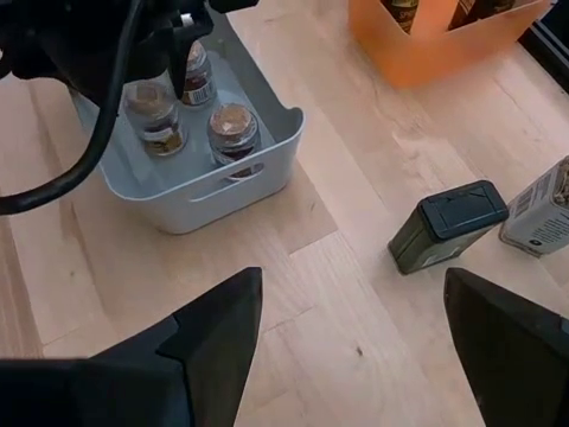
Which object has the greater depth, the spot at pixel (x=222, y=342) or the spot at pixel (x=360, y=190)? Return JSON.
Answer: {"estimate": "spot at pixel (x=360, y=190)"}
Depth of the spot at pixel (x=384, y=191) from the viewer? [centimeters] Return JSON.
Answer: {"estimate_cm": 33.5}
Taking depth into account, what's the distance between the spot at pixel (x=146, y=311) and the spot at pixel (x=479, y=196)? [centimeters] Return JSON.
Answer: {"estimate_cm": 25.0}
